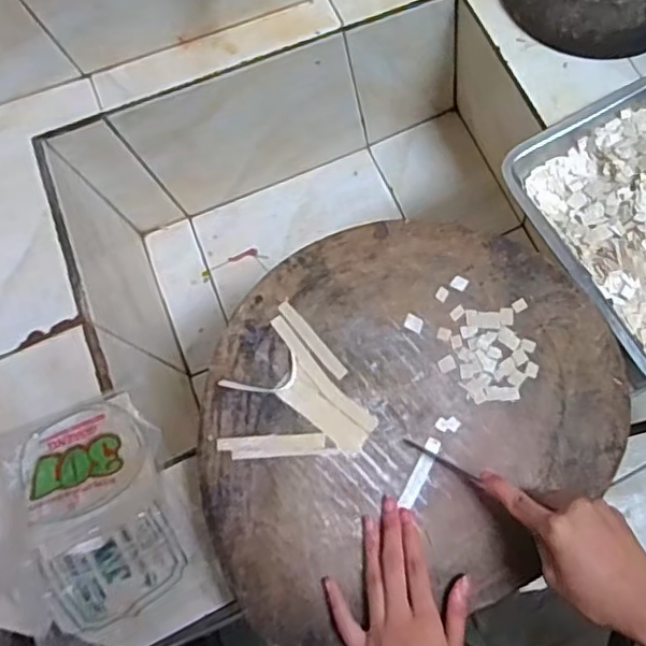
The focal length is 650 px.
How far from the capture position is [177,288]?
39.79 inches

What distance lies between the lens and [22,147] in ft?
2.566

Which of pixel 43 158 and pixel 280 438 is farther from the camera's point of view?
pixel 43 158

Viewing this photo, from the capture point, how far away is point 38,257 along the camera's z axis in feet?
2.461

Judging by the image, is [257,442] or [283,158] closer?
[257,442]

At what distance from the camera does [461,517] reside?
55.6cm

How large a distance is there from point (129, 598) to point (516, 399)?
0.365 metres

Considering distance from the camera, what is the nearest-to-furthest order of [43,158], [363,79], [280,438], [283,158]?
1. [280,438]
2. [43,158]
3. [363,79]
4. [283,158]

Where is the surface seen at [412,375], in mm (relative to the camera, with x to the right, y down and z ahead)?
(83, 44, 591)

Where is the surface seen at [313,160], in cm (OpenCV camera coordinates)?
(-1.1, -25.4, 99.8)

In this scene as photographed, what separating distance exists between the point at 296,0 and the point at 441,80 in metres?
0.254

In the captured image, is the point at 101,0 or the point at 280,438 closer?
the point at 280,438

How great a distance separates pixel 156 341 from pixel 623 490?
0.936m

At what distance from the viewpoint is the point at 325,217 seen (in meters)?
1.018

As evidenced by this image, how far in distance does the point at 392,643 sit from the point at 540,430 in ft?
0.639

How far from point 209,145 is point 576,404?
60.2 cm

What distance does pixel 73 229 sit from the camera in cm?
77.3

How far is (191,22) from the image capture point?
76.2 centimetres

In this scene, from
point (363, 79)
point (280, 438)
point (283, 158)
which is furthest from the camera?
point (283, 158)

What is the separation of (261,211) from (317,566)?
0.593m

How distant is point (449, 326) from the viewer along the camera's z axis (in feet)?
1.952

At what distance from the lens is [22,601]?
0.641 metres

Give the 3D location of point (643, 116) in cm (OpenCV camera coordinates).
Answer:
(35.5, -22.8, 64.3)
